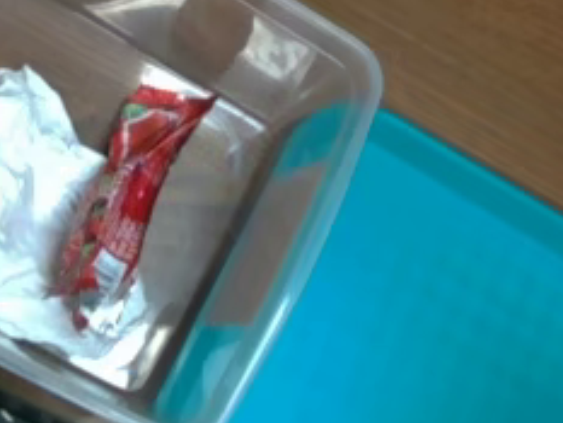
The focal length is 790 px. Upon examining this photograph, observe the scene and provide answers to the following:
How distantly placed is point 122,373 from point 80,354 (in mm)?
27

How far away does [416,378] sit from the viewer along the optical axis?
434 mm

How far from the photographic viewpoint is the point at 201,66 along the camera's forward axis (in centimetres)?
39.4

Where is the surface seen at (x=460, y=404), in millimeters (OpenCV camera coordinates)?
(92, 104, 441)

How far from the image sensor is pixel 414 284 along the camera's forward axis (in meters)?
0.443

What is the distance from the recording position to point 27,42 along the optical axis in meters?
0.384

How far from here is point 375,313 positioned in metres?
0.432

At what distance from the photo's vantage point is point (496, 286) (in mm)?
461

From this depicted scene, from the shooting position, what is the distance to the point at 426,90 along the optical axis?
470 millimetres

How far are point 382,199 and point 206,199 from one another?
0.100 m

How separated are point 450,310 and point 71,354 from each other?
20.9 centimetres

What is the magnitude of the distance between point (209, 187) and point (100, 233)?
0.081 metres

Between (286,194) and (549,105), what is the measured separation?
216mm

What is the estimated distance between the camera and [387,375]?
428mm

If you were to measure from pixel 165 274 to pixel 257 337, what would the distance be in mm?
100

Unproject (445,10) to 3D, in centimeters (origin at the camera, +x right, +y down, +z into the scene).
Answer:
(9.3, -11.8, 48.4)

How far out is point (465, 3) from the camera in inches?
19.30

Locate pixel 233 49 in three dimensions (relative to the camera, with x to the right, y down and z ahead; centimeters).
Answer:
(-2.4, -7.6, 36.9)
